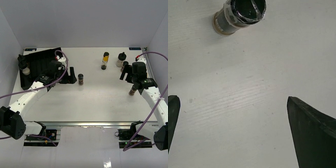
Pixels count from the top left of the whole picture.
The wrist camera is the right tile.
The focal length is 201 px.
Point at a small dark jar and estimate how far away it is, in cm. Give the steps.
Location: (239, 8)
Opposite edges: (226, 1), (252, 24)
Apparent size = √((252 - 226)² + (24 - 1)²) = 35 px
Physical size ≈ 4.0 cm
Depth = focal length · physical size / apparent size = 201 · 4.0 / 35 = 23.0 cm
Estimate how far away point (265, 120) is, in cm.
35.1
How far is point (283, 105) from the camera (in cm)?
36.1
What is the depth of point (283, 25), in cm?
34.9
